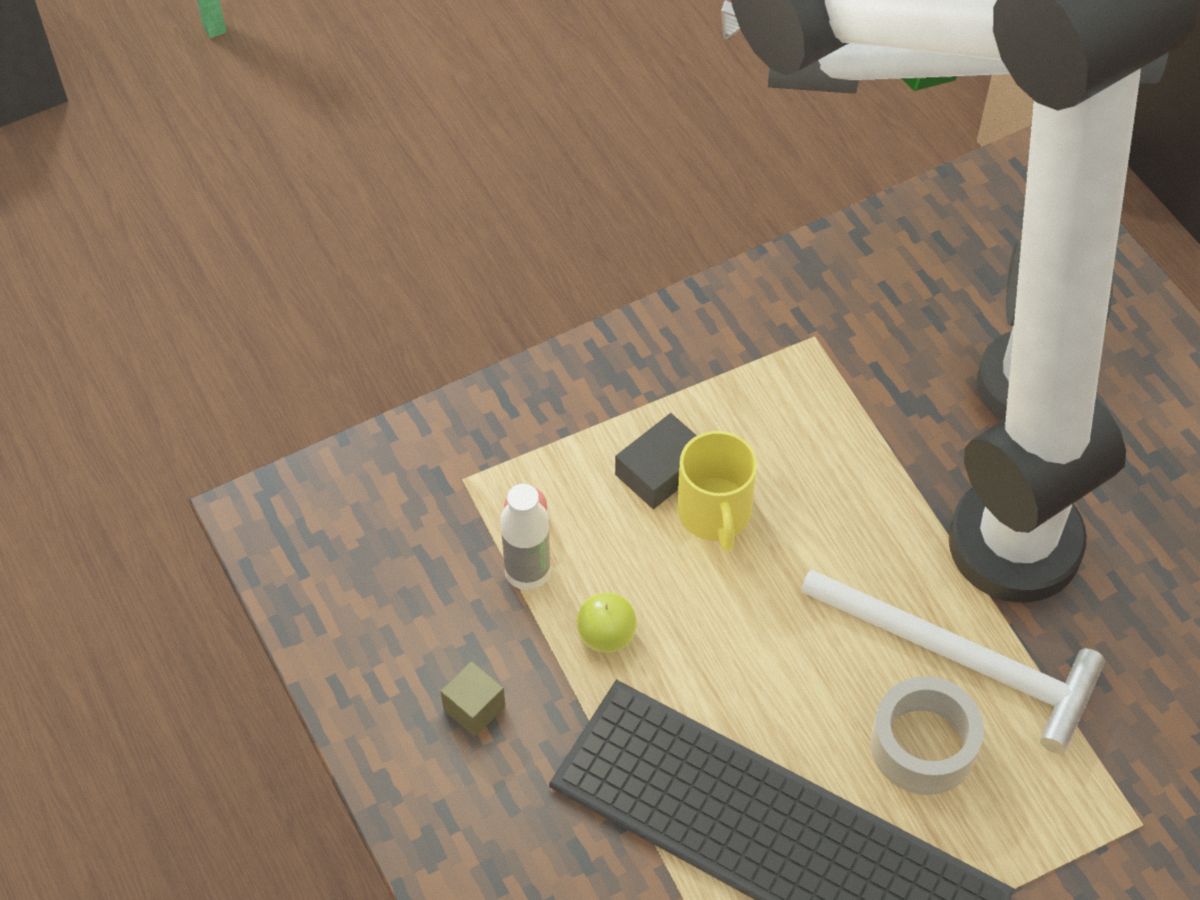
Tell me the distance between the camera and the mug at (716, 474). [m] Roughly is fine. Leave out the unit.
2.1
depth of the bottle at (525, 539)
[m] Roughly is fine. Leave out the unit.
2.0
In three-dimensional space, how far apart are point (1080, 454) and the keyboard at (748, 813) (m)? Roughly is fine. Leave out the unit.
0.5
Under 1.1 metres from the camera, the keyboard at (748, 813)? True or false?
False
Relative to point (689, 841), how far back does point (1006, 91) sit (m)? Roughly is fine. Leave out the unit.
1.3
